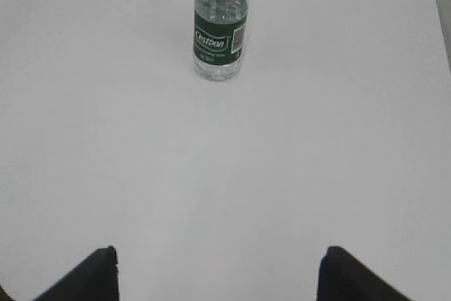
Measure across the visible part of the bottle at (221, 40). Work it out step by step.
Actual size: about 5.6 cm
Edges: (193, 40), (243, 41)
Size in the image = sqrt((243 - 193)^2 + (41 - 40)^2) = 50 px
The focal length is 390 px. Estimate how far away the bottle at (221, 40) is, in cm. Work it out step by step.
Depth = focal length * actual size / size in the image = 390 * 5.6 / 50 = 43.7 cm
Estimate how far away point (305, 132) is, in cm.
44.2
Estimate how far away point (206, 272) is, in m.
0.347
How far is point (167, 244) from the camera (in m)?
0.358
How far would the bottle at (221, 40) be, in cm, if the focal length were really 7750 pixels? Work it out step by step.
Depth = focal length * actual size / size in the image = 7750 * 5.6 / 50 = 868.0 cm
